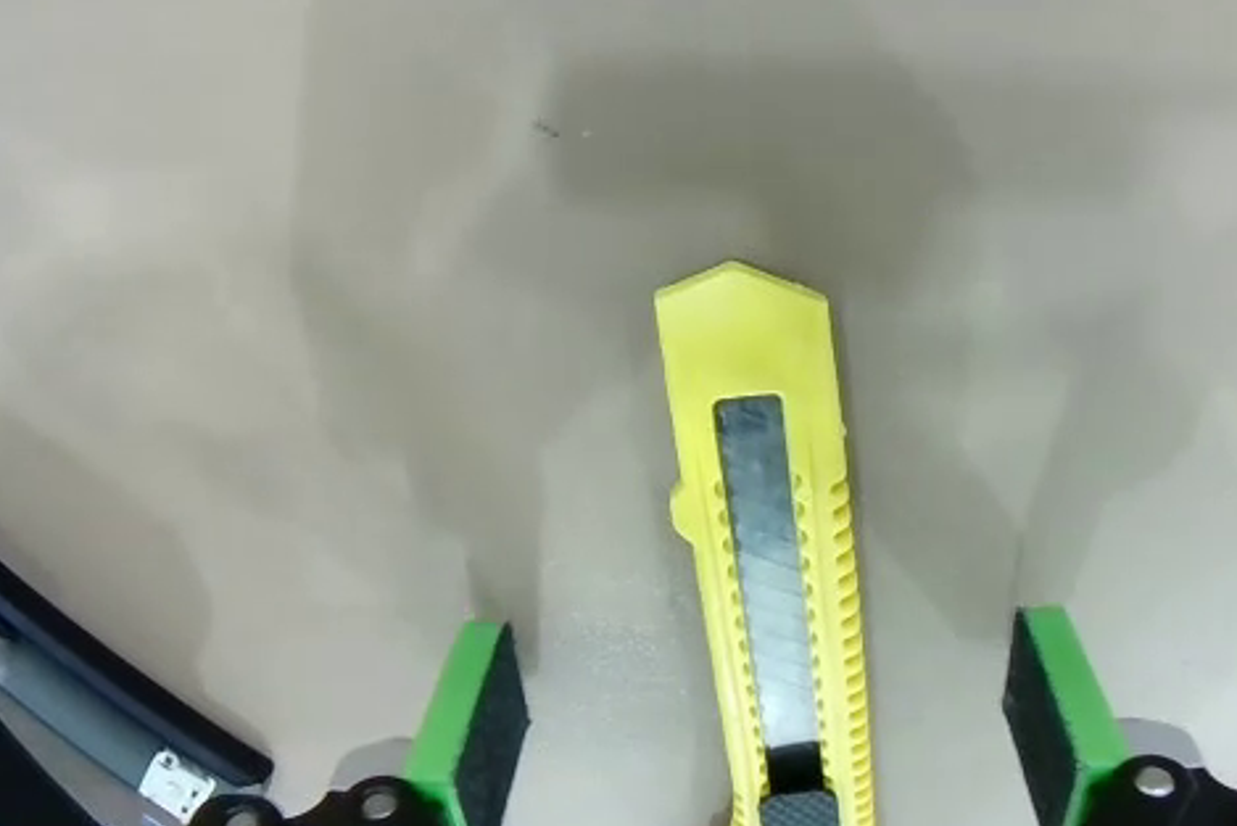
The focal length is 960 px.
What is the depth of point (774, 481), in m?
0.133
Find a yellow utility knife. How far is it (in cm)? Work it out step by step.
Location: (763, 518)
Endpoints: (703, 609), (858, 599)
Span in the image = sqrt((858 - 703)^2 + (609 - 599)^2) = 155 px
Physical span: about 2.3 cm
Distance = focal length * physical span / span in the image = 960 * 2.3 / 155 = 14.2 cm
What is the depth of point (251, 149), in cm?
12.0
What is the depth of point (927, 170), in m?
0.123
